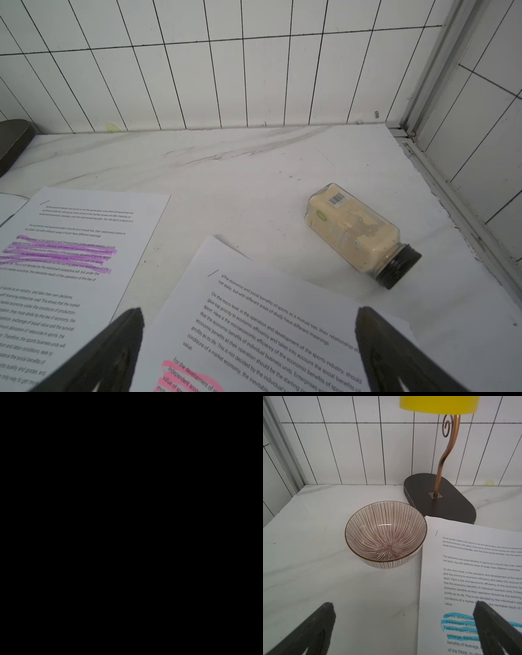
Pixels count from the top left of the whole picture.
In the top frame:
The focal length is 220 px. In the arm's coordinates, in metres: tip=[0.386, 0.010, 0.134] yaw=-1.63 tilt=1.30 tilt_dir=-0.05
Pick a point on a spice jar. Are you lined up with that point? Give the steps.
Spice jar: pixel (362, 234)
Where the gripper would land if lowered vertically: (252, 381)
Gap right in the picture ~ 0.107 m
Gap up in the picture ~ 0.094 m
Picture right, in the arm's axes = (cos(yaw), sin(yaw)) = (cos(-1.63), sin(-1.63)) = (-0.059, -0.998)
Picture up, in the arm's axes = (-sin(yaw), cos(yaw)) = (0.998, -0.059)
Move = gap right * picture right + gap up * picture up = 0.107 * (-0.059, -0.998) + 0.094 * (0.998, -0.059) = (0.087, -0.112) m
Target = tip + move = (0.386, 0.010) + (0.087, -0.112) = (0.473, -0.102) m
Distance to move = sqrt(0.087**2 + (-0.112)**2) = 0.142 m
Lined up (within 0.02 m)? 0.142 >= 0.02, so no
